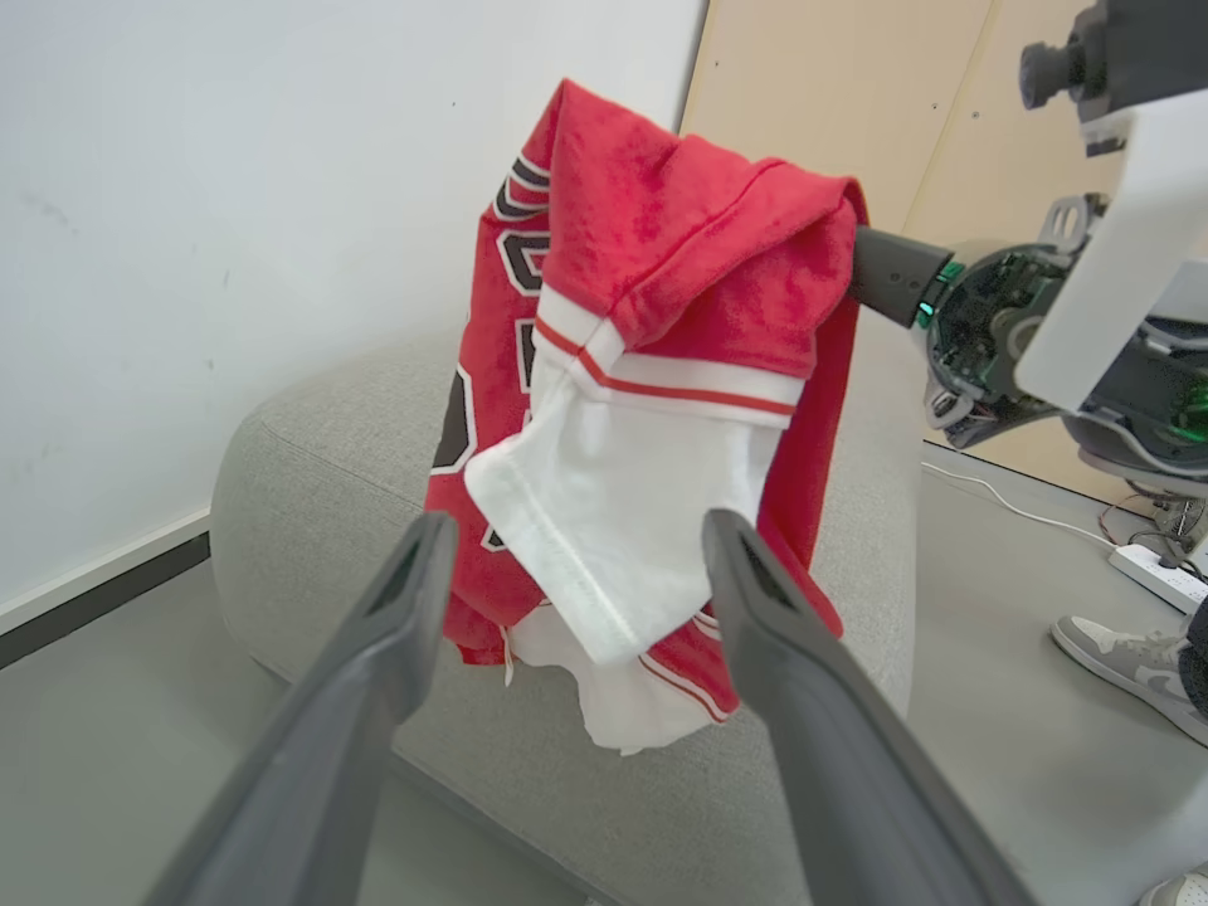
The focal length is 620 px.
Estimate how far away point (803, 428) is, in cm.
22.4
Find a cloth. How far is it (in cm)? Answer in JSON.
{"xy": [644, 404], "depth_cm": 19.5}
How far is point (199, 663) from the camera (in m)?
0.656
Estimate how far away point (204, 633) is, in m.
0.691
